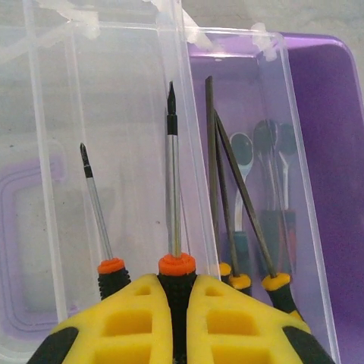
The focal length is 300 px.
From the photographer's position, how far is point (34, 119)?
223 millimetres

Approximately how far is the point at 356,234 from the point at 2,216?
284 millimetres

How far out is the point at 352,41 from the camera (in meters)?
0.350

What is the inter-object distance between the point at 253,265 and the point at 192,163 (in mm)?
132

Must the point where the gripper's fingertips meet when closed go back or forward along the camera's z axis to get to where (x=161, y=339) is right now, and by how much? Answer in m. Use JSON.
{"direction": "back", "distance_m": 0.034}

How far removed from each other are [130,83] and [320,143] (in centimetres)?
18.4

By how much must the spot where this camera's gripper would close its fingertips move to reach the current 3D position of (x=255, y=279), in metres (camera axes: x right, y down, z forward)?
(0.066, 0.051, 0.171)

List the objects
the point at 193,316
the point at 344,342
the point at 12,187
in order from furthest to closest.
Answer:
1. the point at 344,342
2. the point at 12,187
3. the point at 193,316

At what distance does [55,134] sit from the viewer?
0.227m

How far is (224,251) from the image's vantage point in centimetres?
17.9

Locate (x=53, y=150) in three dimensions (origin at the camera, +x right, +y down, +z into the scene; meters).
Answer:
(-0.098, -0.024, 0.225)

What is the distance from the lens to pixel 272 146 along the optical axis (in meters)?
0.272

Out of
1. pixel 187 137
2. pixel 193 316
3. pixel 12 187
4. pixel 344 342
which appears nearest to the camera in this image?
pixel 193 316

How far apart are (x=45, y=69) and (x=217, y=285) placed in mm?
220

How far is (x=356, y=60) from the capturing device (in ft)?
1.142

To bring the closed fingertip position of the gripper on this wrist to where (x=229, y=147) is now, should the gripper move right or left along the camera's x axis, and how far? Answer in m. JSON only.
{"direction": "right", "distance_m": 0.032}

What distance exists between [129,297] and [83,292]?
167 millimetres

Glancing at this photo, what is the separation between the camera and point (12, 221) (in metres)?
0.211

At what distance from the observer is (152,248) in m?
0.242

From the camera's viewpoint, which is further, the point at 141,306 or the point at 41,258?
the point at 41,258

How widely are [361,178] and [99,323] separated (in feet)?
0.824

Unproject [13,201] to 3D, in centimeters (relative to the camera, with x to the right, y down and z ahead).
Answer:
(-12.2, 1.4, 21.2)

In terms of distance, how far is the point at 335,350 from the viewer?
176mm

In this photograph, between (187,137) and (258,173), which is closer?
(187,137)

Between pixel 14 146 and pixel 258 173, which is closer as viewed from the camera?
pixel 14 146

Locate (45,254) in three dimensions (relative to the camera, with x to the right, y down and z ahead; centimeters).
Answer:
(-10.0, 5.3, 21.6)

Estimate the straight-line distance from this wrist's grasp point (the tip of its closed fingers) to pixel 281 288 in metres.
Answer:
0.114
